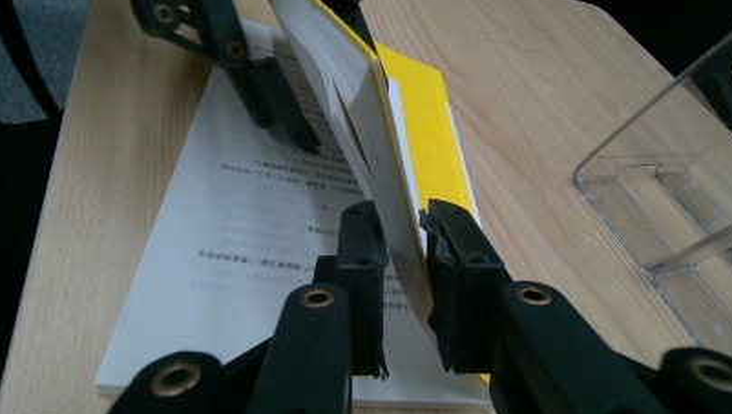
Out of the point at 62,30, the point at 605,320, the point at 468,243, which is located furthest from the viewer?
the point at 62,30

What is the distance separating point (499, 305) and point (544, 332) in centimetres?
1.2

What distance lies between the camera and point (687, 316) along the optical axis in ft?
0.751

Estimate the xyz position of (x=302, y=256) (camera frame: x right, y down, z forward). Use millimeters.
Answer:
(-28, 22, 176)

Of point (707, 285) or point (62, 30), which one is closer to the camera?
point (707, 285)

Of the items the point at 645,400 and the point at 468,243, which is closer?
the point at 645,400

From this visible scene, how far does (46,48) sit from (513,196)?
1.186 metres

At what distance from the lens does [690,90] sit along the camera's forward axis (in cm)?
21.7

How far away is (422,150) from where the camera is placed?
0.232 m

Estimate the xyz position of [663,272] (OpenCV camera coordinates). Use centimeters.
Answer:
(17.7, 3.9, 23.3)

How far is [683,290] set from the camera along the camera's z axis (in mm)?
240

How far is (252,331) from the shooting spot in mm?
150

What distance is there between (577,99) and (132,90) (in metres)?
0.350

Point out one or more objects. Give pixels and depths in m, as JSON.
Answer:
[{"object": "open book", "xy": [258, 223], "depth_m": 0.178}]

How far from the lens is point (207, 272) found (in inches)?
6.24

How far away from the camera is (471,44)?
0.357m

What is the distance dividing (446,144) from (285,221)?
11.7 centimetres

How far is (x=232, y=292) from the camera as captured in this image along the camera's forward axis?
157mm
